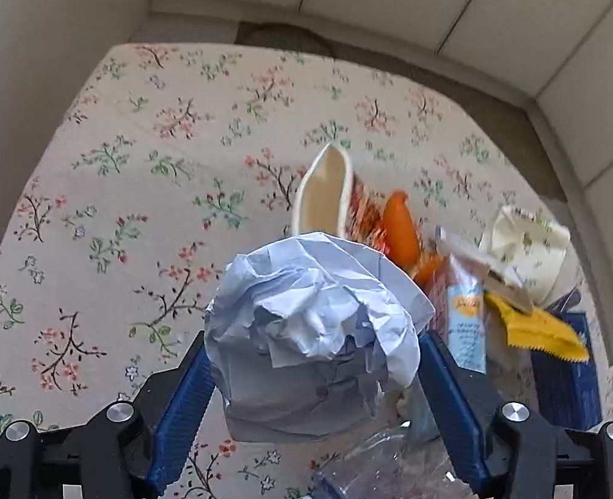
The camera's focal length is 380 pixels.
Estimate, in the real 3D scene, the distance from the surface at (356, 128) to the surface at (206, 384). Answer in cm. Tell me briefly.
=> Best guess: 31.9 centimetres.
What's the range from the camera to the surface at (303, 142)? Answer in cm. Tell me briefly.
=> Close to 33.3 centimetres.
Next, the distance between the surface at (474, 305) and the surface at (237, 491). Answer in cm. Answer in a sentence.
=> It comes to 19.2 centimetres.
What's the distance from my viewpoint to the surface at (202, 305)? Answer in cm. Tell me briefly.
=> Roughly 24.9 centimetres from the viewpoint.
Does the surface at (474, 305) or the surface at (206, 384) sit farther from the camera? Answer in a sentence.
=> That's the surface at (474, 305).
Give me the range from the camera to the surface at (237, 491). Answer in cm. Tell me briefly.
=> 19.6 centimetres, roughly.
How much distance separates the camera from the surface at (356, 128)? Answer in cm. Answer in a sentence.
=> I'd say 36.5 centimetres.
